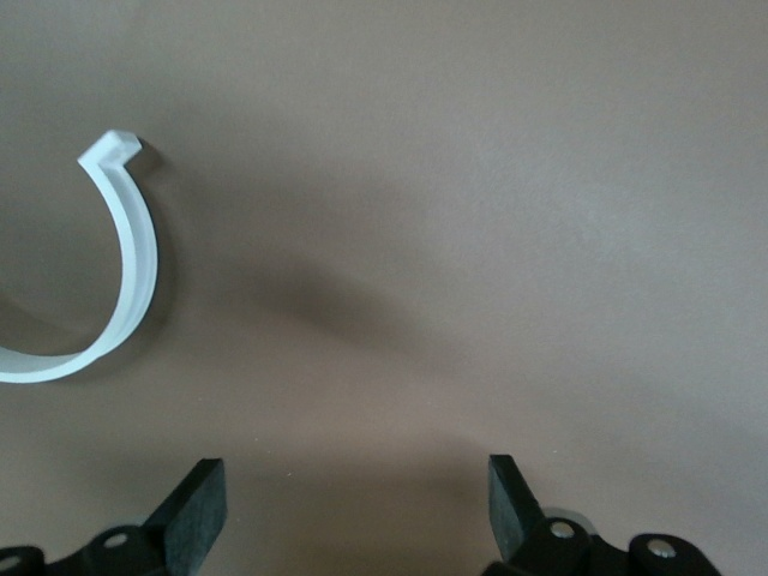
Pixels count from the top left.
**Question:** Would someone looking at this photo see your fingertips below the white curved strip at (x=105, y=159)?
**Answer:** Yes.

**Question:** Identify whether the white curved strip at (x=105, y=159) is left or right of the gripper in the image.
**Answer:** Left.

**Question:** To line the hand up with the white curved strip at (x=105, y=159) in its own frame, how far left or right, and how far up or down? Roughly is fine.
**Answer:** Left: 14 cm, up: 13 cm.

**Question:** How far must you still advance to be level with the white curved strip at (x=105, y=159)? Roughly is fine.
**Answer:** Roughly 9 cm.

